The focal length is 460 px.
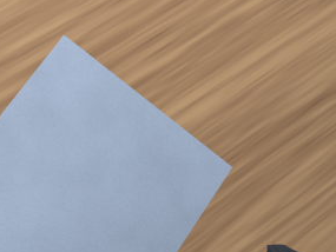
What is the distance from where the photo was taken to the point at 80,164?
19.6cm

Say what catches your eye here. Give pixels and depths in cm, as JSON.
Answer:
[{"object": "tile", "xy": [79, 191], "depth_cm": 19.5}]

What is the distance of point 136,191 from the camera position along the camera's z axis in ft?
0.670

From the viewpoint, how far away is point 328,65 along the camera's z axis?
24.9 cm

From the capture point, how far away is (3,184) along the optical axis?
185 mm

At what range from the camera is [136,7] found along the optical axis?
0.216 metres

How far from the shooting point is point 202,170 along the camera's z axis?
21.6 cm

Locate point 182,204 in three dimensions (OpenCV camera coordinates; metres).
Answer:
(0.006, 0.035, 0.211)

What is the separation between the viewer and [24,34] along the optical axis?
0.197 meters

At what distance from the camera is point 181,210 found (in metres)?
0.211
